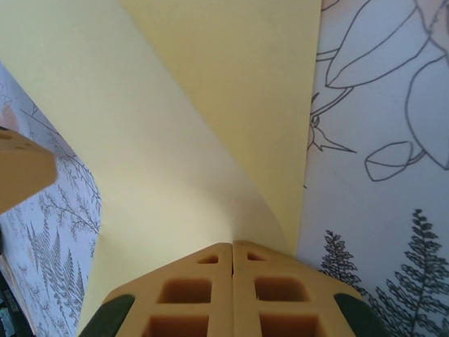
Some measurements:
The yellow paper at (227, 15) is the target. How far do I shift sideways and vertically to align? Reply in plain English. Answer: 0.1 inches to the left and 2.6 inches up, then it's aligned.
Please estimate how far the yellow paper at (227, 15) lies ahead of the gripper tips along its pointing axis. Reply in plain English. Answer: The yellow paper at (227, 15): 0.5 inches.
